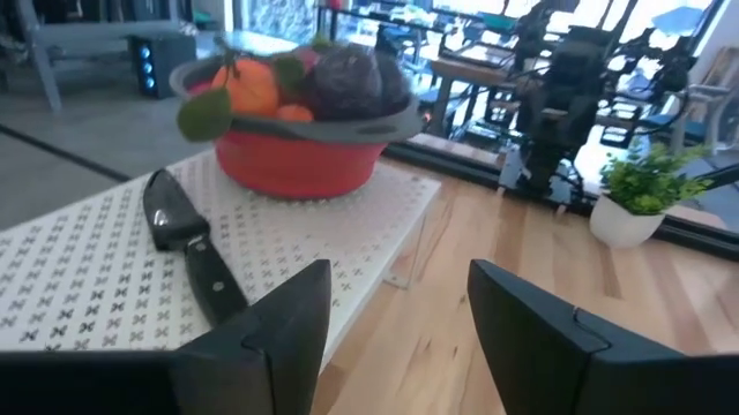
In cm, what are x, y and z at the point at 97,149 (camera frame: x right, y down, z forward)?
(-173.1, -39.3, 233.5)

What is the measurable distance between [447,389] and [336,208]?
192 mm

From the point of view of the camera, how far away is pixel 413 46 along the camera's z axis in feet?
13.57

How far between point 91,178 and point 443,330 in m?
2.37

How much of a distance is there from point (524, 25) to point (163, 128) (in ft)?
8.15

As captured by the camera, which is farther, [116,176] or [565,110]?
[116,176]

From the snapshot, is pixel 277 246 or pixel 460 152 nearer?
pixel 277 246

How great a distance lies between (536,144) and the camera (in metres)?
0.64

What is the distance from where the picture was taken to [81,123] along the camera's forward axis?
2.63m

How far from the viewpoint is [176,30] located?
10.903 feet

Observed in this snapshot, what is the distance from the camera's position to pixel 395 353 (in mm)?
361

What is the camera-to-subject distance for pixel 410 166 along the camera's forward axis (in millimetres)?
734

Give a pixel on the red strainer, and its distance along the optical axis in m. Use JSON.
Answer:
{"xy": [293, 171], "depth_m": 0.273}

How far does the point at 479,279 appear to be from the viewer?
97 mm

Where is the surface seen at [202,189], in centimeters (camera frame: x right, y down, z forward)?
(-13.9, -1.8, 30.7)

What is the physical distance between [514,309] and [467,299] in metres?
0.38

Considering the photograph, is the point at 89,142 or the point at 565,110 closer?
the point at 565,110

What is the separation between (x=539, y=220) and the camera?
617 millimetres
